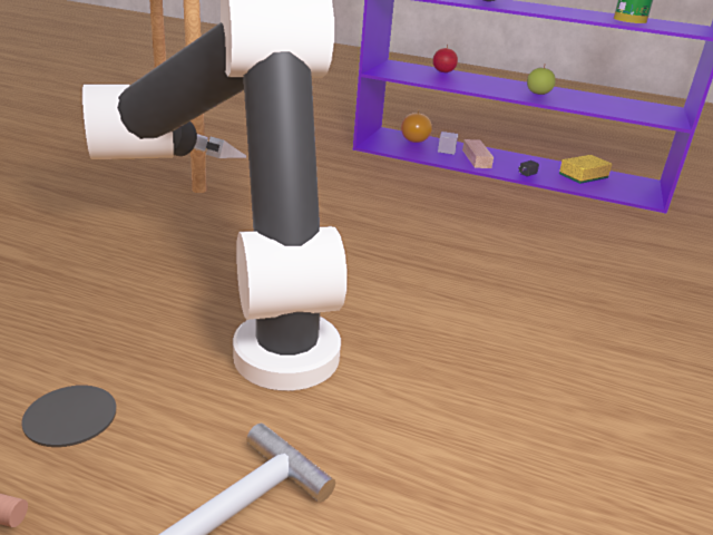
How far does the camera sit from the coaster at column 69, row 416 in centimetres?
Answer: roughly 73.0 cm
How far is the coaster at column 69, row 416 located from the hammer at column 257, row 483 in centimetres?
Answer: roughly 24.5 cm
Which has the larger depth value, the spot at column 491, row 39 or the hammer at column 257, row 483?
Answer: the spot at column 491, row 39
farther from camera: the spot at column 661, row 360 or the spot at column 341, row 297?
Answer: the spot at column 661, row 360
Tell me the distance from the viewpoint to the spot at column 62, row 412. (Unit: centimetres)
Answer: roughly 73.4 cm
